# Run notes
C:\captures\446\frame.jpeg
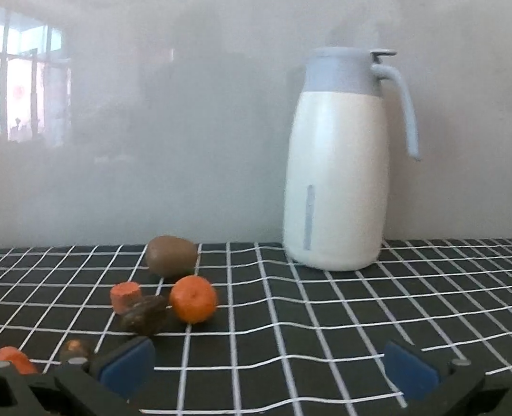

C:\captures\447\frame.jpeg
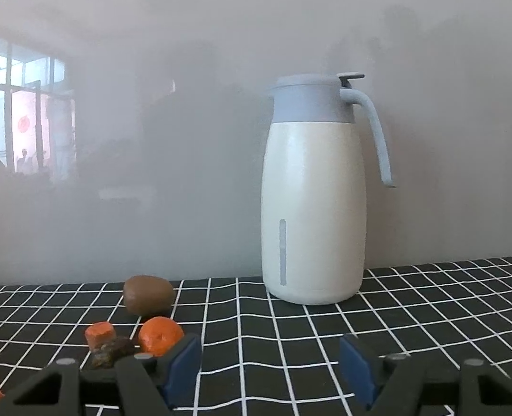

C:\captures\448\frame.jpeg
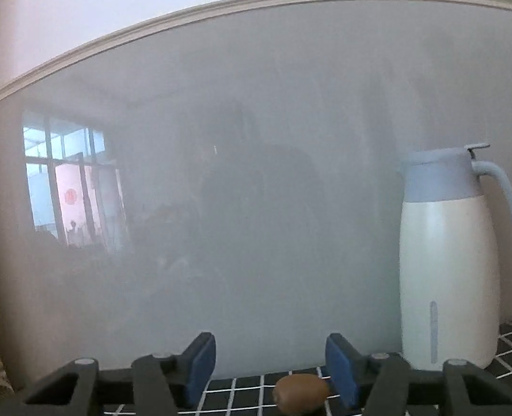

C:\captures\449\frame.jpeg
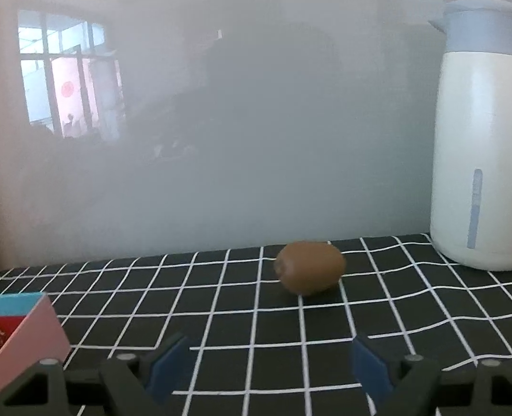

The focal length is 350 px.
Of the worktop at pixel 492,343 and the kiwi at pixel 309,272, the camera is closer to the worktop.
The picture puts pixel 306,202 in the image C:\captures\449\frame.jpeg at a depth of 0.421m.
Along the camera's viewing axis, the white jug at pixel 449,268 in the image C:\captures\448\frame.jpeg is 0.334m out.
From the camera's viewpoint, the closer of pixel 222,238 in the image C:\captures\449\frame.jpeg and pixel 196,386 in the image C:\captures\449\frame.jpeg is pixel 196,386 in the image C:\captures\449\frame.jpeg.
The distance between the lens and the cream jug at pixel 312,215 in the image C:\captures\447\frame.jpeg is 0.381m.
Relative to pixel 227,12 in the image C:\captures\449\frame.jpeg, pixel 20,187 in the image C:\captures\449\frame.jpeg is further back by 0.087m.
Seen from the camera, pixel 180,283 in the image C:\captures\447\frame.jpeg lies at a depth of 0.482m.
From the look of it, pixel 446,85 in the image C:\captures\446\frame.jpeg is 0.493m from the camera.
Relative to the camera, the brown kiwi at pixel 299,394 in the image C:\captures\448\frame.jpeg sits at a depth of 0.330m.
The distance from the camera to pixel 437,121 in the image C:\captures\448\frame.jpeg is 0.456m.
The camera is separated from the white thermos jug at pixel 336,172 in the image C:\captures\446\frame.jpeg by 0.386m.
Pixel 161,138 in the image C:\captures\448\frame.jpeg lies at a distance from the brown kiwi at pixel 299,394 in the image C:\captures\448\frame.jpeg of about 0.379m.
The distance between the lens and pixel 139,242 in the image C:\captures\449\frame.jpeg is 0.456m.
